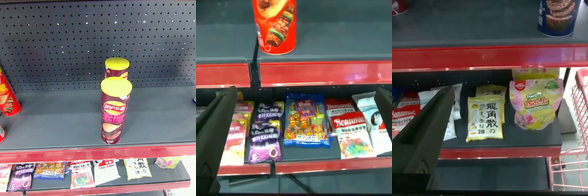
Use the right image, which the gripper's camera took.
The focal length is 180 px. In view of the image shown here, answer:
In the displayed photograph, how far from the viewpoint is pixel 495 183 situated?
938mm

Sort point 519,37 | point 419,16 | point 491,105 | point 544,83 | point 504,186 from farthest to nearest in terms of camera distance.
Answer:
point 504,186
point 491,105
point 544,83
point 419,16
point 519,37

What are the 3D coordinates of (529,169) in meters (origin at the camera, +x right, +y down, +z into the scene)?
(0.218, 0.393, 0.958)

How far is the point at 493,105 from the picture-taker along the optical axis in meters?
0.710

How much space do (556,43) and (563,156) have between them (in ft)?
3.252

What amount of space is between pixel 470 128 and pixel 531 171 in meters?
0.492

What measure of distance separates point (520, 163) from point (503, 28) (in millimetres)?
830

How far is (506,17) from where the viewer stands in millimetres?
368

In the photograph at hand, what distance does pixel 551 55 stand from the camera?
30.0 cm

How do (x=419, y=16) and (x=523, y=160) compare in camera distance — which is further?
(x=523, y=160)

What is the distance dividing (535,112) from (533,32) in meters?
0.354

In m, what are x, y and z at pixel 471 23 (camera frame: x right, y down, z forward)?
(-0.036, -0.149, 0.361)

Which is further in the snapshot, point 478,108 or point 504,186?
point 504,186

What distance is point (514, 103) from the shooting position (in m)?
0.590

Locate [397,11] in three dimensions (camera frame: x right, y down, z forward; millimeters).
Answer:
(-199, -188, 406)

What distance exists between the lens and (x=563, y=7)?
26.1cm

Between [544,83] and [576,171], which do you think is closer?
[544,83]

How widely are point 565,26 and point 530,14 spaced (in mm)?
106

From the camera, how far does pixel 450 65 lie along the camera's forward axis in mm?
320

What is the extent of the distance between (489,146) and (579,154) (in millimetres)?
671

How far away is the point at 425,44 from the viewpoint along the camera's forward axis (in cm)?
31.7

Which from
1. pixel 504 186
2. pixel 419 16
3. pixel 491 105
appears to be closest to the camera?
pixel 419 16

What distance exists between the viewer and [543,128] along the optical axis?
2.246ft
